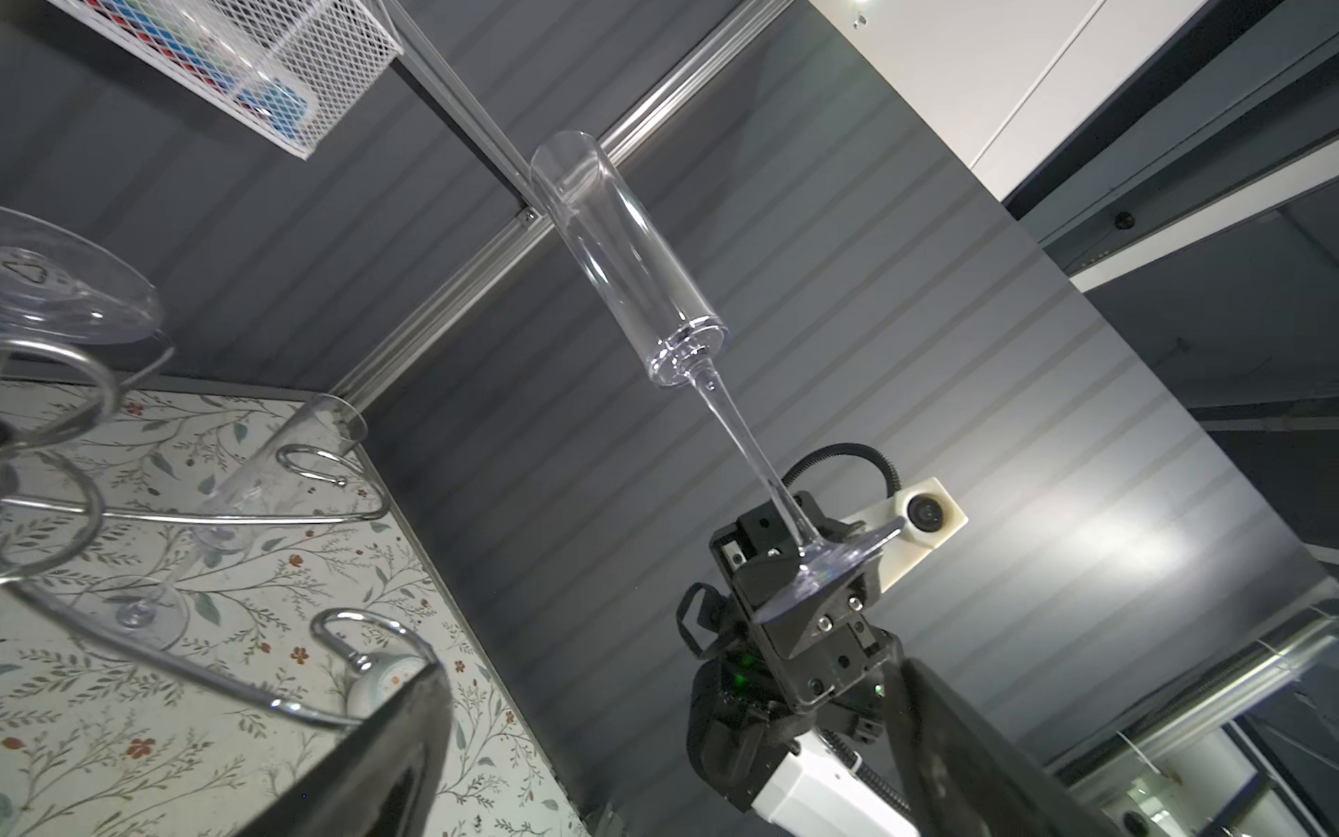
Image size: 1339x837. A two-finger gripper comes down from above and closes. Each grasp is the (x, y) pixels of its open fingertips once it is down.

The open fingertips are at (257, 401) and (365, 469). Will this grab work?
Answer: Yes

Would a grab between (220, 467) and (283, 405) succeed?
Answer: No

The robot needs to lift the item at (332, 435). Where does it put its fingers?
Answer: [[273, 402], [356, 468]]

